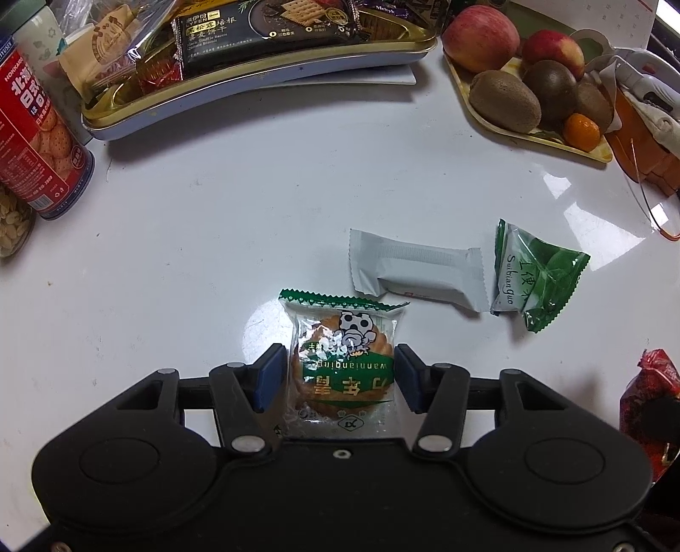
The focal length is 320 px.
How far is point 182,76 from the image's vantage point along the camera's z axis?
0.164m

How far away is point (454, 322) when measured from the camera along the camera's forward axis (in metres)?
0.177

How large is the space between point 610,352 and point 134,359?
13.24 inches

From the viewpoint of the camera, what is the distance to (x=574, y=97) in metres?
0.204

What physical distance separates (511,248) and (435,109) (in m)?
0.143

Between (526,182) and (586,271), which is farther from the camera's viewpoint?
(526,182)

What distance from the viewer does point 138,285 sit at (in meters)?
0.172

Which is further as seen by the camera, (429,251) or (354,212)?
(354,212)

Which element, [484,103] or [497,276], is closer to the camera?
[497,276]

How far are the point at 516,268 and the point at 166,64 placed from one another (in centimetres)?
27.5

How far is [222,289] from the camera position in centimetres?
17.5

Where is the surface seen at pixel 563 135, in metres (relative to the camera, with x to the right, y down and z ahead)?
(0.216, -0.138, 0.232)

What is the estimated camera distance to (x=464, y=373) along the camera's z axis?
0.315 feet

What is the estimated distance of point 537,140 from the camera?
0.720 ft

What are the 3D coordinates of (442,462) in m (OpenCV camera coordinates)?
(0.020, 0.037, 0.053)

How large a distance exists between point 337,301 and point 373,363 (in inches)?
1.41

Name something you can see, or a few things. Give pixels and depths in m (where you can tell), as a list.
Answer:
- orange box (641,148)
- yellow fruit tray (534,135): 0.230 m
- white table (212,212): 0.191 m
- green packet (535,276): 0.157 m
- white wrapped bar (419,271): 0.163 m
- red biscuit can (38,140)

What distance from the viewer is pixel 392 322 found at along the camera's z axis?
0.158 m
